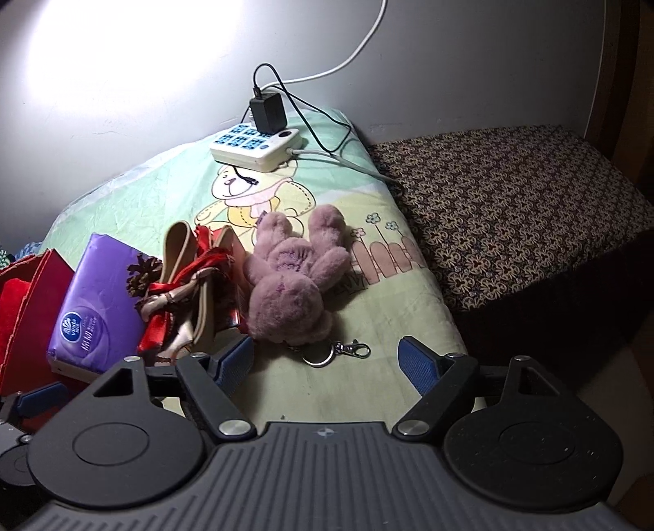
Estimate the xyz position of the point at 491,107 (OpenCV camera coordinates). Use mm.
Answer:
(431, -410, 637)

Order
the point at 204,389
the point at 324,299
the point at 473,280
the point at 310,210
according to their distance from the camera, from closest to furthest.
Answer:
1. the point at 204,389
2. the point at 324,299
3. the point at 310,210
4. the point at 473,280

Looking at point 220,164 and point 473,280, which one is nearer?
point 473,280

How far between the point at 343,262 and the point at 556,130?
0.893 metres

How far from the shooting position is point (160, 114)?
503 mm

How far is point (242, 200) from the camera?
1.347 ft

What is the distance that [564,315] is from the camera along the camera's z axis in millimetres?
466

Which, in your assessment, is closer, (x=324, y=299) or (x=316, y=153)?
(x=324, y=299)

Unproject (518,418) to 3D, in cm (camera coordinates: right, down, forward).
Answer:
(4.3, 3.5, 5.3)

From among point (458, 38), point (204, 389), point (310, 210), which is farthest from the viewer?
point (458, 38)

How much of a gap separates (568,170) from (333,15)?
637 millimetres

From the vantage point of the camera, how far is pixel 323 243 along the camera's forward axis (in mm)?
292

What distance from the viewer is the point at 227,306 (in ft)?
0.813

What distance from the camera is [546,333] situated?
18.61 inches

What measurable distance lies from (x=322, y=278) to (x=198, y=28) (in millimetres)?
523

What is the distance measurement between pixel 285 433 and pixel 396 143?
0.713m

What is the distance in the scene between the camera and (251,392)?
9.34 inches

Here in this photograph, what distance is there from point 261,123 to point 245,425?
475mm

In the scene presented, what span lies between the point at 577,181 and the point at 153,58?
0.949m

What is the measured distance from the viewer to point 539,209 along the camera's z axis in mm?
479

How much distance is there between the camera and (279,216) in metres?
0.323

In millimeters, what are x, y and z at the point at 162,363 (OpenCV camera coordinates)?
(-116, 71, 185)

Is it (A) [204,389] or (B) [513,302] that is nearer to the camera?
(A) [204,389]
